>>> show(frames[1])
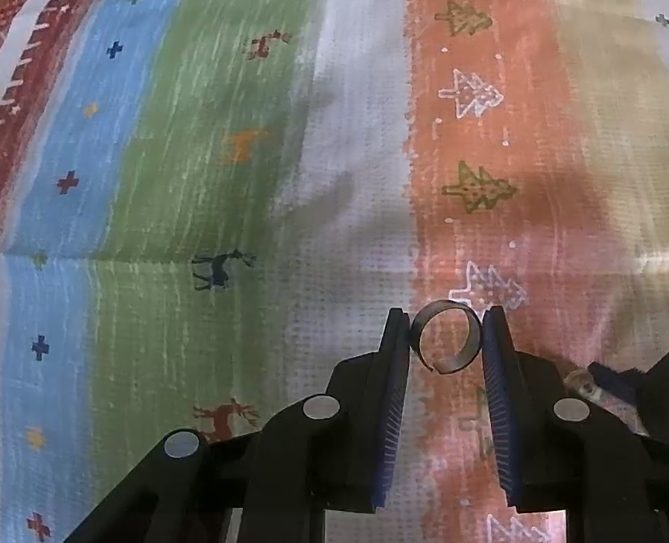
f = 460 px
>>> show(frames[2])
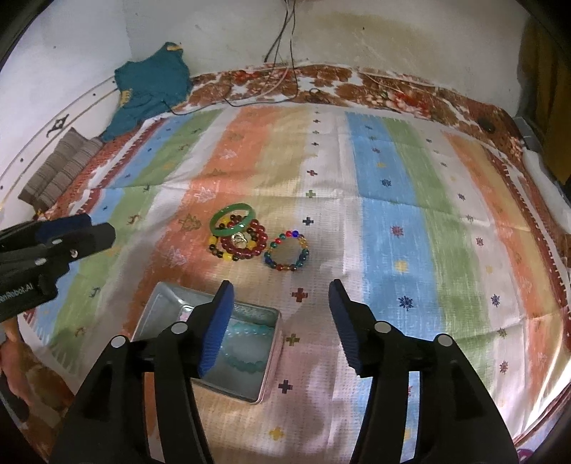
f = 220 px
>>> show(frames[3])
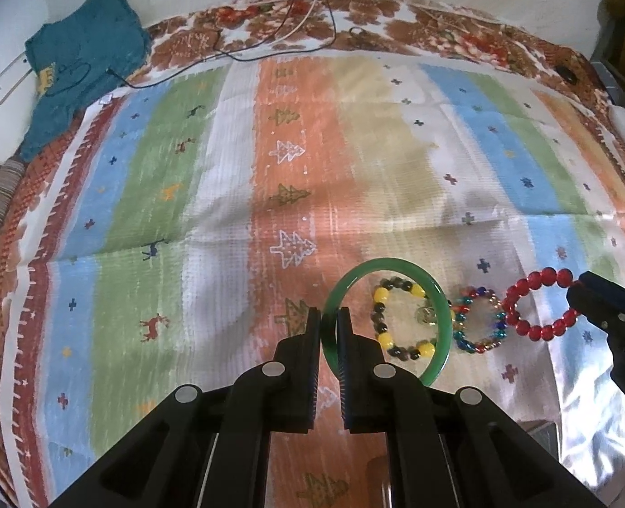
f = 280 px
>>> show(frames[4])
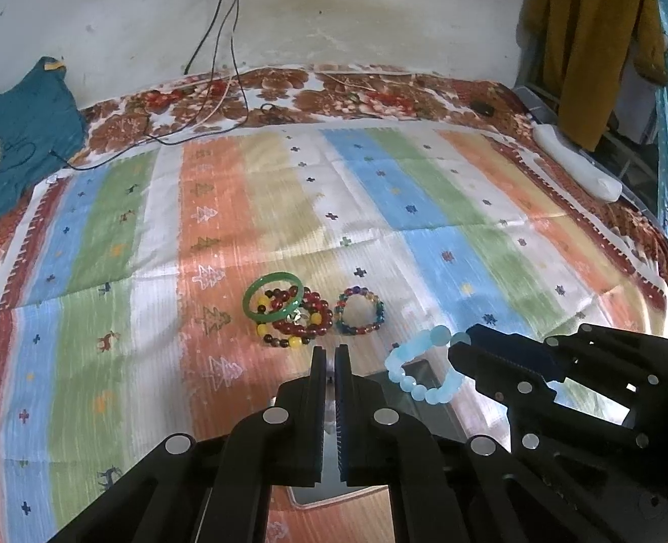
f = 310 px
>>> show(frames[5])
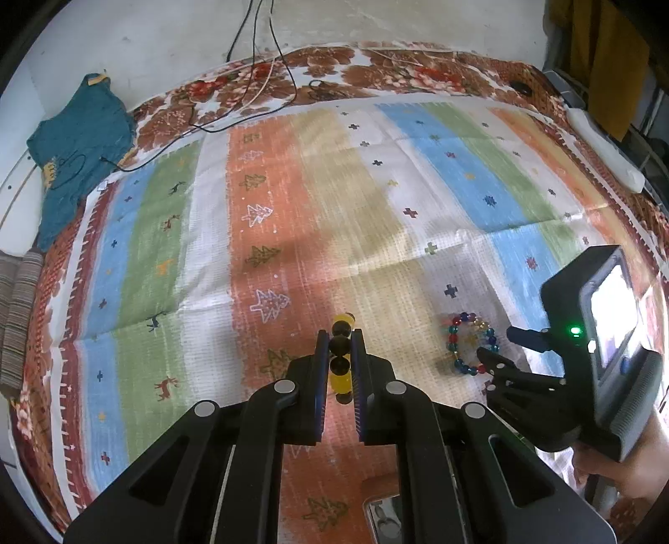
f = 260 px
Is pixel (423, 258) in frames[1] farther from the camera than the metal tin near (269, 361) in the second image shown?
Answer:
yes
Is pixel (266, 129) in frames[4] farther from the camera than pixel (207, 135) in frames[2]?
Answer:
yes
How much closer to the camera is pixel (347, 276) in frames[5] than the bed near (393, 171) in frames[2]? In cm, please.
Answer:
12.2 cm
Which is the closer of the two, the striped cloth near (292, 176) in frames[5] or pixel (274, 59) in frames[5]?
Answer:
the striped cloth near (292, 176) in frames[5]
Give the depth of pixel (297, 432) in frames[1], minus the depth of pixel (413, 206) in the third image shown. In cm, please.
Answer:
-20.2 cm
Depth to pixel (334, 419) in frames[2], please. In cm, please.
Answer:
16.1 cm
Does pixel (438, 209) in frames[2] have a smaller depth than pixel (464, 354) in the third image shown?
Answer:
no
